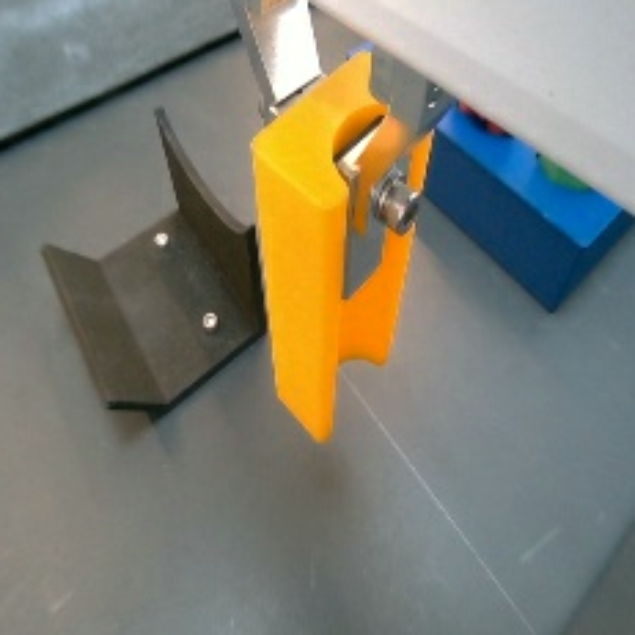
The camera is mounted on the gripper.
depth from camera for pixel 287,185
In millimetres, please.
Approximately 116 mm.

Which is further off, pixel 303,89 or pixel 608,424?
Pixel 608,424.

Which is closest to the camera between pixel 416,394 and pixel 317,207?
Pixel 317,207.

